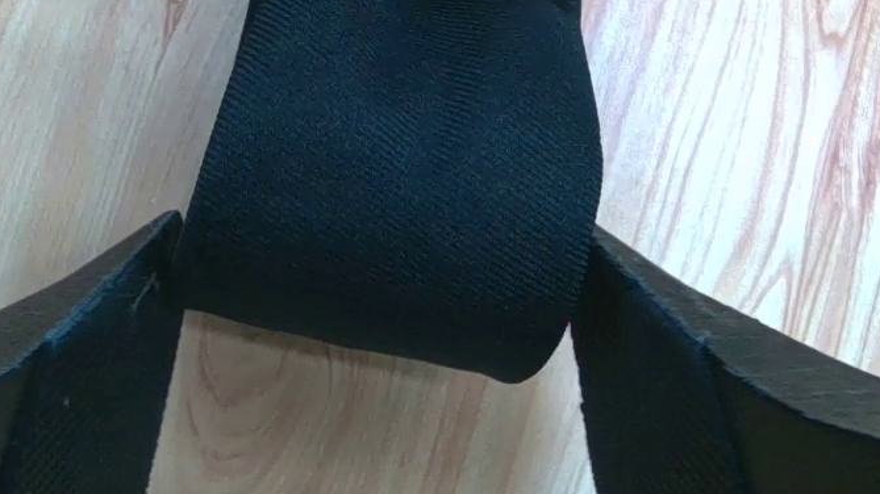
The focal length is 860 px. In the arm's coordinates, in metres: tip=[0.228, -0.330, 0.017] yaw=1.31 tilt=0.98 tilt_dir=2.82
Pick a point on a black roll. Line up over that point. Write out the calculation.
Black roll: at (393, 128)
Where the gripper would land: (374, 242)
Gap right in the picture ≈ 0.001 m
Gap up in the picture ≈ 0.017 m
Picture right, in the arm's axes = (cos(yaw), sin(yaw)) = (cos(1.31), sin(1.31)) = (0.258, 0.966)
Picture up, in the arm's axes = (-sin(yaw), cos(yaw)) = (-0.966, 0.258)
Move = gap right * picture right + gap up * picture up = 0.001 * (0.258, 0.966) + 0.017 * (-0.966, 0.258) = (-0.016, 0.005) m
New position = tip + move = (0.228, -0.330) + (-0.016, 0.005) = (0.212, -0.325) m
Distance to move = sqrt((-0.016)^2 + 0.005^2) = 0.017 m
Lined up before moving (within 0.02 m)? 0.017 < 0.02, so yes
